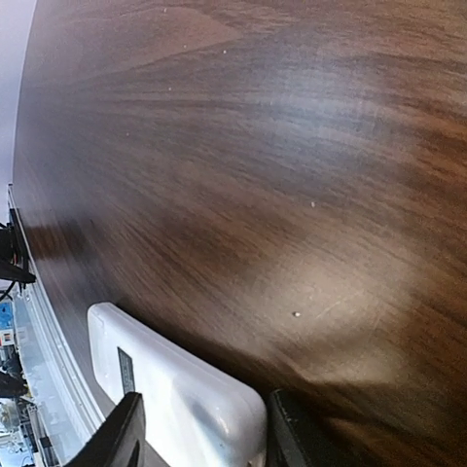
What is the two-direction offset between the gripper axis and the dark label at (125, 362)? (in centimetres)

Left: 3.6 cm, down: 2.3 cm

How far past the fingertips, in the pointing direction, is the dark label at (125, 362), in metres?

0.041 m

